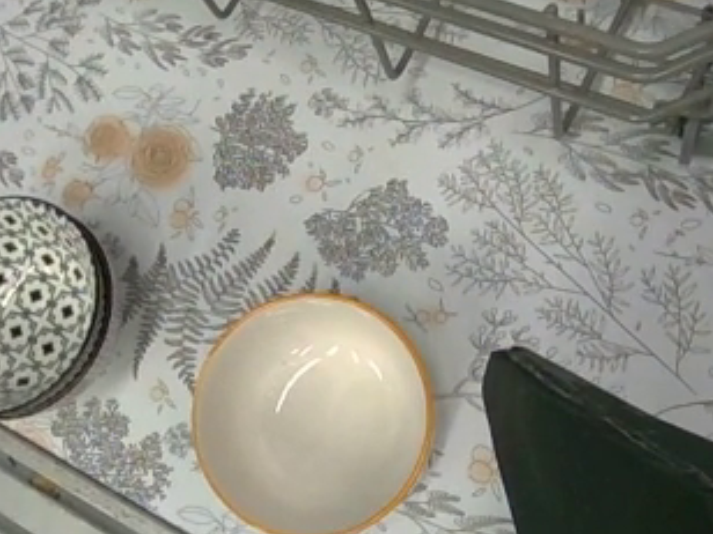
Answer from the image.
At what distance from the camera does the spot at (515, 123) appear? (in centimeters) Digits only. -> 48.3
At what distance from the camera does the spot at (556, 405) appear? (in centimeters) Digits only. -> 12.1
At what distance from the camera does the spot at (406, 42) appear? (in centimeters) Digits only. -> 47.9
